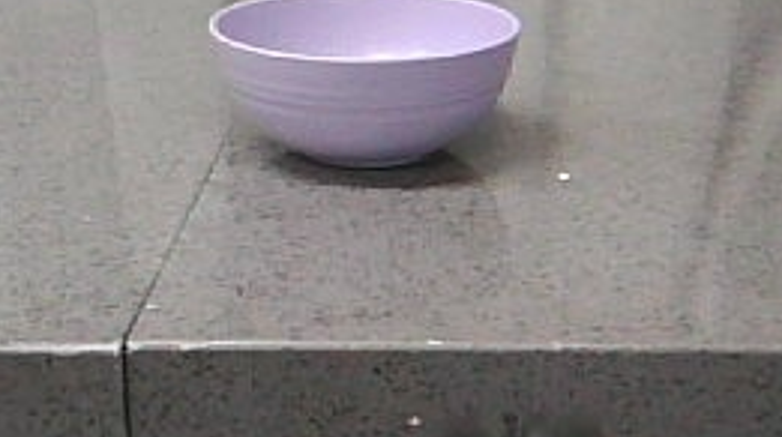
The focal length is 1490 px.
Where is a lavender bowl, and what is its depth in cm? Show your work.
Position in the image: (358, 79)
Edges: (226, 77), (504, 77)
Apparent size = 504 - 226 = 278 px
Real size ≈ 11.5 cm
Distance from the camera = focal length × real size / apparent size = 1490 × 11.5 / 278 = 61.6 cm
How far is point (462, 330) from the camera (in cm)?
48.9
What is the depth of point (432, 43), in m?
0.71
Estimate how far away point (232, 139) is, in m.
0.68
